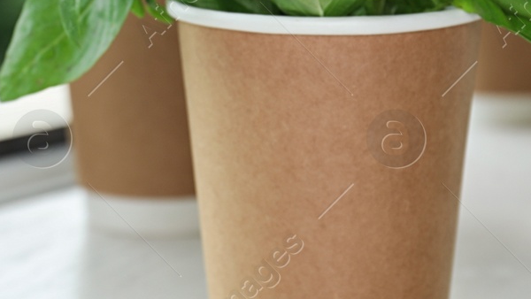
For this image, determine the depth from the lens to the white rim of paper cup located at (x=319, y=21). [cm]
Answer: Estimated at 51.1 centimetres.
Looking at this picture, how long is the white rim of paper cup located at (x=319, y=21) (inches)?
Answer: I'd put the white rim of paper cup located at (x=319, y=21) at 3.2 inches.
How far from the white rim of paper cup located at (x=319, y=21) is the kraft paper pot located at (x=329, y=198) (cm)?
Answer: Around 5.0 centimetres.
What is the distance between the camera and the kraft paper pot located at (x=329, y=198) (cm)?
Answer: 52.0 centimetres or so.
